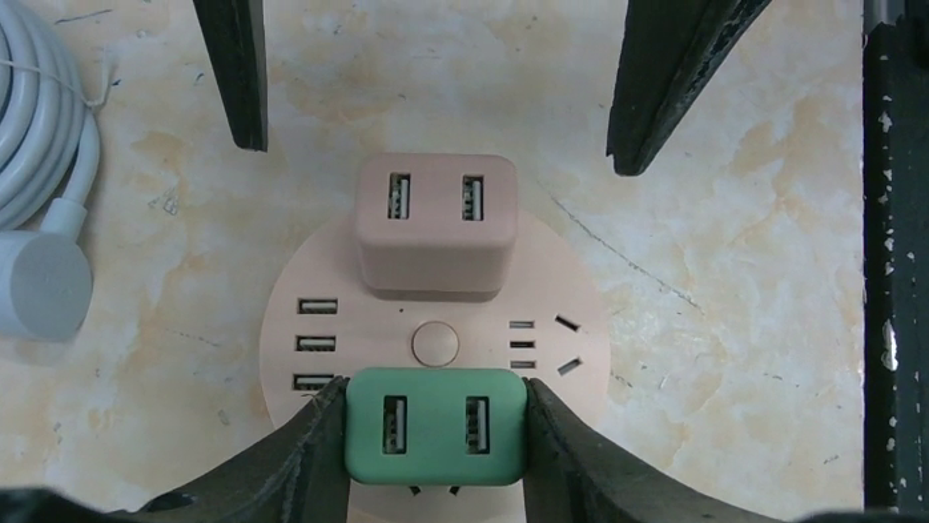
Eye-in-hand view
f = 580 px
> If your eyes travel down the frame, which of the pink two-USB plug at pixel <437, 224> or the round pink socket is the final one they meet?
the round pink socket
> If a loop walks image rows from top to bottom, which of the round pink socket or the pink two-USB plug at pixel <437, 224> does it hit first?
the pink two-USB plug
